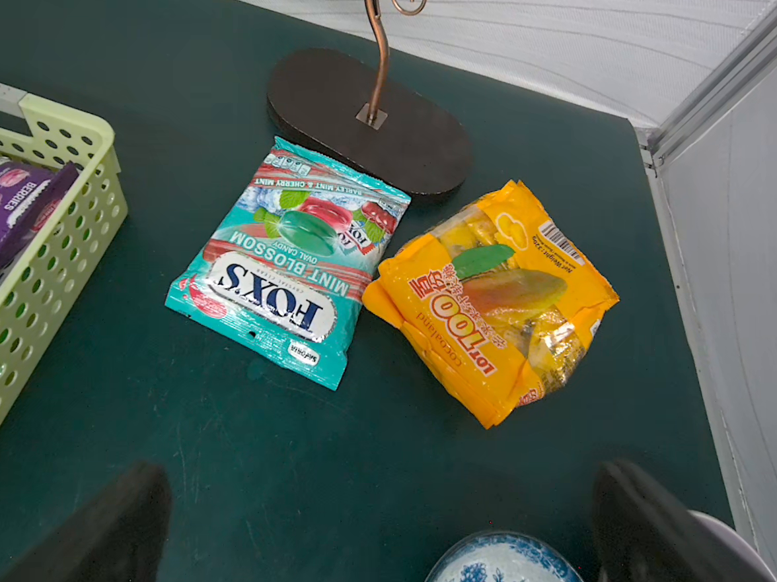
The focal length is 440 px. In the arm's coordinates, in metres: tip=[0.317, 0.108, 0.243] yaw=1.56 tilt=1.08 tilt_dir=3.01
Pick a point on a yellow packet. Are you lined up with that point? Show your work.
Yellow packet: pixel (493, 296)
Where the gripper would land, going straight down: (293, 537)
Error right in the picture: about 0.133 m
Error up in the picture: about 0.149 m
Picture right, in the arm's axes = (cos(yaw), sin(yaw)) = (cos(1.56), sin(1.56)) = (0.011, 1.000)
Picture up, in the arm's axes = (-sin(yaw), cos(yaw)) = (-1.000, 0.011)
Move = error right * picture right + error up * picture up = 0.133 * (0.011, 1.000) + 0.149 * (-1.000, 0.011) = (-0.148, 0.135) m
New position = tip + move = (0.317, 0.108) + (-0.148, 0.135) = (0.169, 0.243) m
Length of the move = sqrt((-0.148)^2 + 0.135^2) = 0.200 m
Lined up (within 0.02 m)? 0.200 >= 0.02, so no
